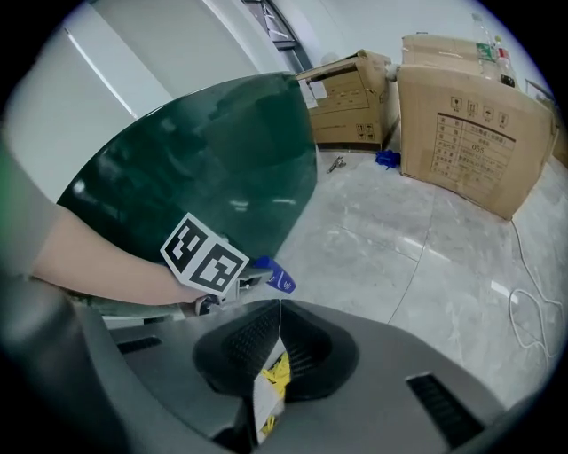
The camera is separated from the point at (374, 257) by 0.383m.
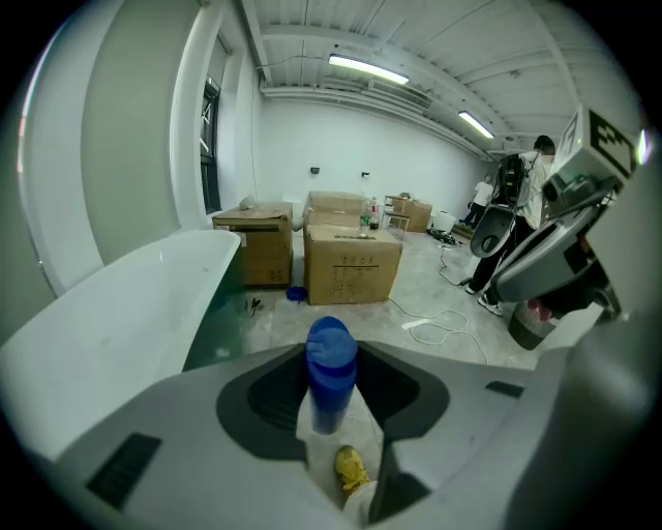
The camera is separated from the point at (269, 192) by 2.926m.
